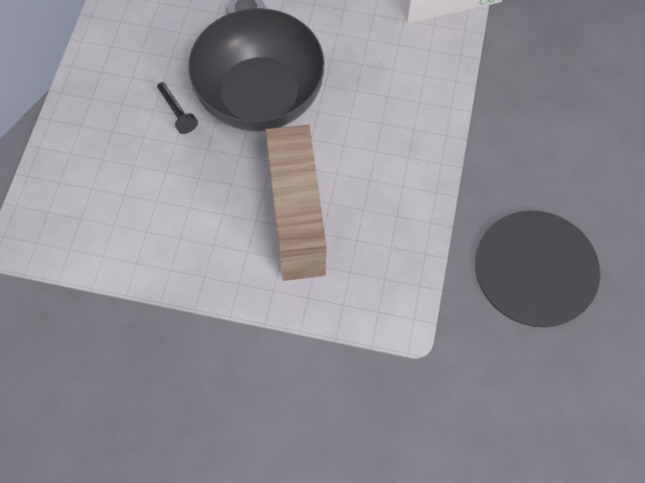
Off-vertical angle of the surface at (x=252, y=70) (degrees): 90
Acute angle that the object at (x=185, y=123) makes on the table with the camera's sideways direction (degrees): 58
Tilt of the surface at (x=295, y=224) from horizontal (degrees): 0
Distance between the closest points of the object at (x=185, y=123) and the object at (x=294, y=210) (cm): 7.3
